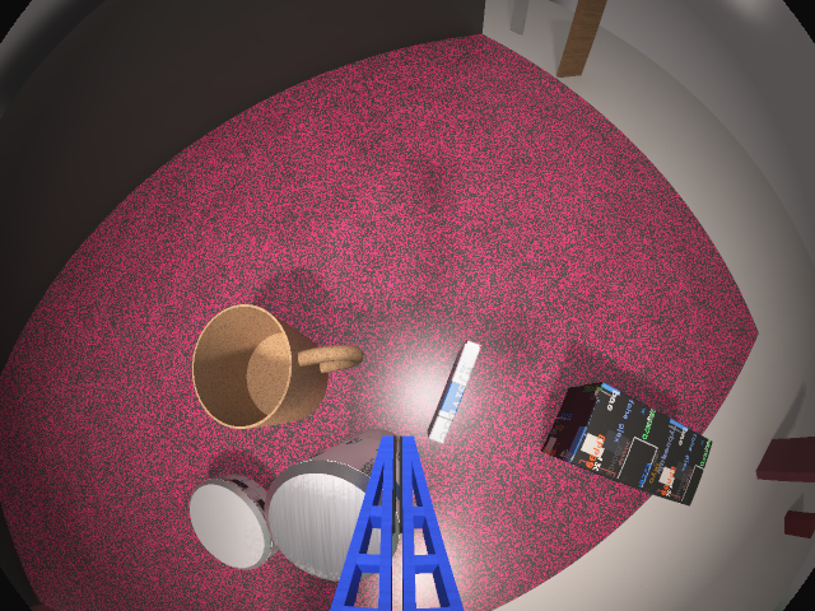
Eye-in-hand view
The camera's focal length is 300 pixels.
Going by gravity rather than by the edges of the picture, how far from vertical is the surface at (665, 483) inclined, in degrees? 90
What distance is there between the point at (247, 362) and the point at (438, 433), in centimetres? 17.2
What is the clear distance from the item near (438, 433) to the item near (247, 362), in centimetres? 5.9
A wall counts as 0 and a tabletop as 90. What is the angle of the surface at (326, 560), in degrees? 90
